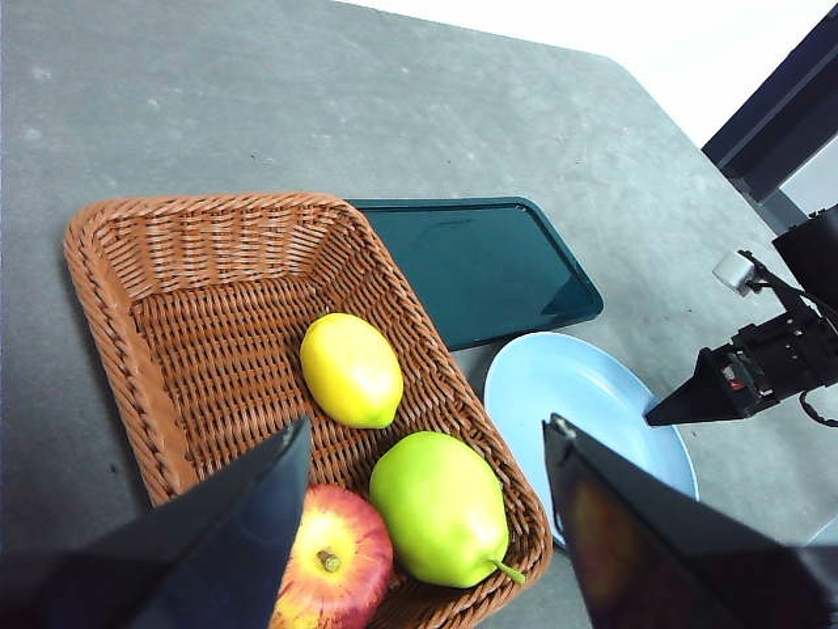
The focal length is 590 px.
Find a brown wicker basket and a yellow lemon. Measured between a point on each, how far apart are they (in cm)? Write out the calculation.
Brown wicker basket: pixel (198, 250), depth ≈ 39.2 cm
Yellow lemon: pixel (351, 371), depth ≈ 34.9 cm
Difference across the image ≈ 13.0 cm
Depth difference = 39.2 - 34.9 = 4.3 cm
Total distance = √(difference across the image² + depth difference²) = √(13.0² + 4.3²) = 13.7 cm
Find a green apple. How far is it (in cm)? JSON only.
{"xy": [441, 506], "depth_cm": 30.3}
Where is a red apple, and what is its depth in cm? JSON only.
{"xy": [330, 562], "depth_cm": 26.6}
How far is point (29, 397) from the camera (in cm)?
32.5
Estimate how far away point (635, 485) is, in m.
0.096
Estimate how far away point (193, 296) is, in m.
0.395
